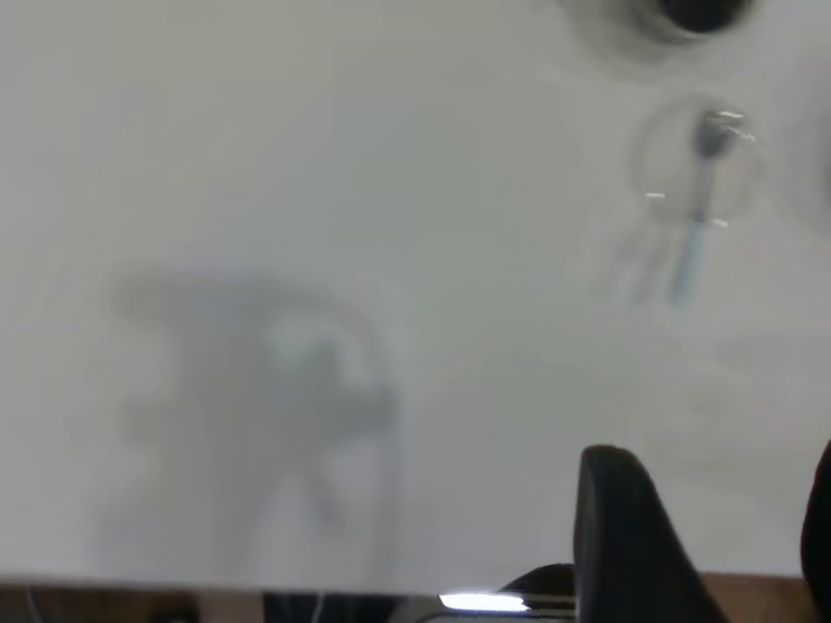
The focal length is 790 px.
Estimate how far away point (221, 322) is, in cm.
50.3
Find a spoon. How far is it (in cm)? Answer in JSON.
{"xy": [719, 126], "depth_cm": 55.1}
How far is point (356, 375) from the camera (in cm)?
51.5
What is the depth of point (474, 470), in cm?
52.7
